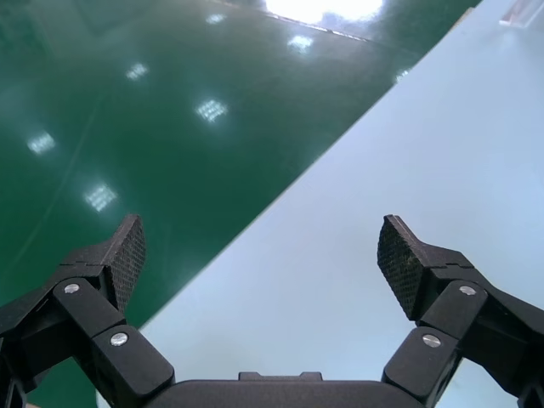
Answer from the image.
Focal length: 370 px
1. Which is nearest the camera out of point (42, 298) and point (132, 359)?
point (132, 359)
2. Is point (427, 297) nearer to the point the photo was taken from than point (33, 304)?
no
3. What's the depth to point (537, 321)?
10.1 centimetres
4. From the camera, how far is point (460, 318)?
9.7 centimetres
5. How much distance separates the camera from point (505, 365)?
10.6 centimetres
